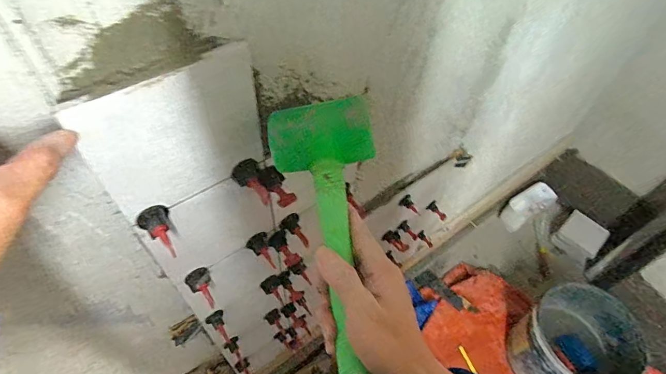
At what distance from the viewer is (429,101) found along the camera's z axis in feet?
2.114

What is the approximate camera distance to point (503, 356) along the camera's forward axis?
1.466 m

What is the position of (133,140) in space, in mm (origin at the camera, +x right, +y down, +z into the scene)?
(-161, -38, 317)

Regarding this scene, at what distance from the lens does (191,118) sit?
1.106 feet

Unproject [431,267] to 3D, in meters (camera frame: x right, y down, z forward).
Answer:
(0.413, 0.336, 1.648)

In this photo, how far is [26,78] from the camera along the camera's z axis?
26.2 cm

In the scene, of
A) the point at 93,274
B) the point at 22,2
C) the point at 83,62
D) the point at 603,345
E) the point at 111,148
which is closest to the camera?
the point at 22,2

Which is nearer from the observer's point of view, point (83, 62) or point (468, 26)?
point (83, 62)

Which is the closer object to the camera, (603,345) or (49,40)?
(49,40)

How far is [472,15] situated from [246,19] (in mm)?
352

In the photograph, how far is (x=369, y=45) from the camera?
0.458 metres

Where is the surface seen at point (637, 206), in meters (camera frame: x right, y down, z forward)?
(1.210, 0.079, 1.551)

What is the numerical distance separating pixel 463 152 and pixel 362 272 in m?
0.609

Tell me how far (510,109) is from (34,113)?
3.403ft

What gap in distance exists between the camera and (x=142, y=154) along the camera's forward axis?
33.2 centimetres

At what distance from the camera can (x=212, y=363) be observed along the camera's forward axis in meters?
0.784

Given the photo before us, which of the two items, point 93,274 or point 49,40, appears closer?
point 49,40

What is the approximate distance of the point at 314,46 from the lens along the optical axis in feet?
1.346

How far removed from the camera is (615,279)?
140.8 cm

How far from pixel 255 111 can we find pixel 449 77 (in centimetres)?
37.8

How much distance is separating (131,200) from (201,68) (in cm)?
14.5

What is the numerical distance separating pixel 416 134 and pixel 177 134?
18.12 inches

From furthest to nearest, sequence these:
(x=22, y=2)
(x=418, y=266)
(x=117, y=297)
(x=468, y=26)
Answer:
1. (x=418, y=266)
2. (x=468, y=26)
3. (x=117, y=297)
4. (x=22, y=2)
